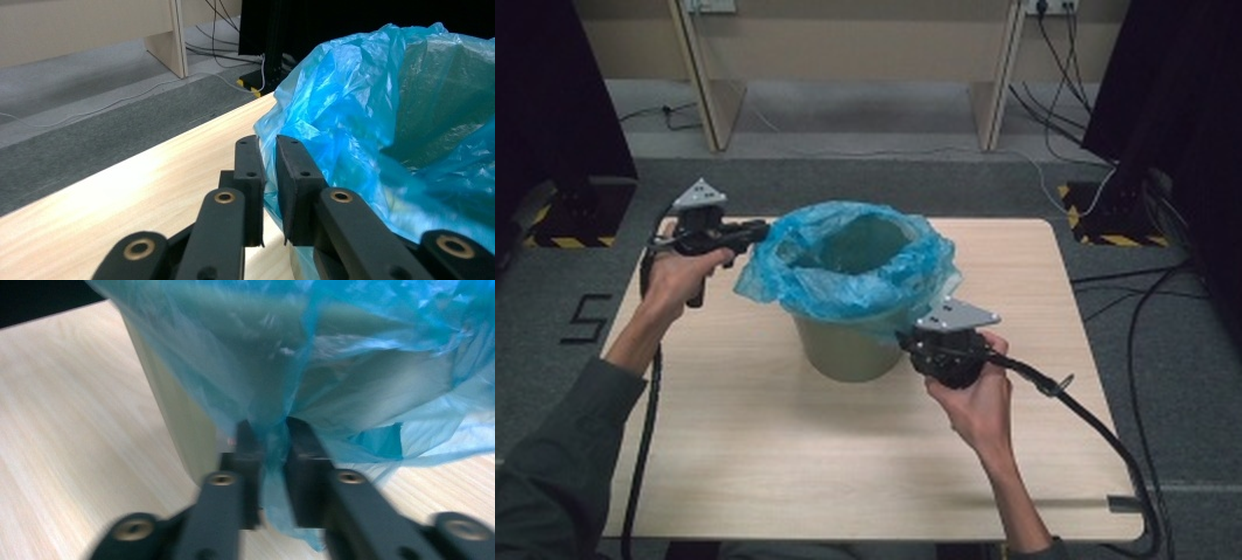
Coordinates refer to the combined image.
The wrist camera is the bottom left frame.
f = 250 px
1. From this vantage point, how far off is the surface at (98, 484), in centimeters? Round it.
24 centimeters
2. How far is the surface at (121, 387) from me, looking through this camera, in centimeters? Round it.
33 centimeters
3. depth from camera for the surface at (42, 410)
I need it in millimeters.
295 millimeters
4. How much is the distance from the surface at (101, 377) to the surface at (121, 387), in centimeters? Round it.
4 centimeters
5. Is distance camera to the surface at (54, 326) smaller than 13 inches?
no
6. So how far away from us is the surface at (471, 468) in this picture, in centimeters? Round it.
29 centimeters
